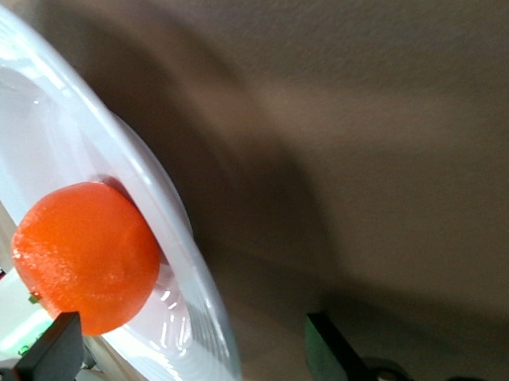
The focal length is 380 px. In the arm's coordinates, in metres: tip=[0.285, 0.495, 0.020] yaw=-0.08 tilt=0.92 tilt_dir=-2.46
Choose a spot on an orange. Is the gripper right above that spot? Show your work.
Orange: pixel (85, 249)
Where the gripper would land: (229, 284)
Gap right in the image ≈ -0.046 m
Gap up in the image ≈ 0.023 m
Image right, in the arm's axes = (cos(yaw), sin(yaw)) = (cos(-0.08), sin(-0.08)) = (0.997, -0.080)
Image up, in the arm's axes = (-sin(yaw), cos(yaw)) = (0.080, 0.997)
Move = gap right · image right + gap up · image up = -0.046 · (0.997, -0.080) + 0.023 · (0.080, 0.997) = (-0.044, 0.027) m
New position = tip + move = (0.285, 0.495) + (-0.044, 0.027) = (0.241, 0.522) m
Distance to move = √((-0.044)² + 0.027²) = 0.052 m
Lined up (within 0.02 m)? 0.052 ≥ 0.02, so no
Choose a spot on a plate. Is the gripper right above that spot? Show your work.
Plate: pixel (42, 135)
Where the gripper would land: (229, 284)
Gap right in the image ≈ -0.125 m
Gap up in the image ≈ 0.034 m
Image right, in the arm's axes = (cos(yaw), sin(yaw)) = (cos(-0.08), sin(-0.08)) = (0.997, -0.080)
Image up, in the arm's axes = (-sin(yaw), cos(yaw)) = (0.080, 0.997)
Move = gap right · image right + gap up · image up = -0.125 · (0.997, -0.080) + 0.034 · (0.080, 0.997) = (-0.122, 0.044) m
New position = tip + move = (0.285, 0.495) + (-0.122, 0.044) = (0.163, 0.539) m
Distance to move = √((-0.122)² + 0.044²) = 0.130 m
Lined up (within 0.02 m)? 0.130 ≥ 0.02, so no
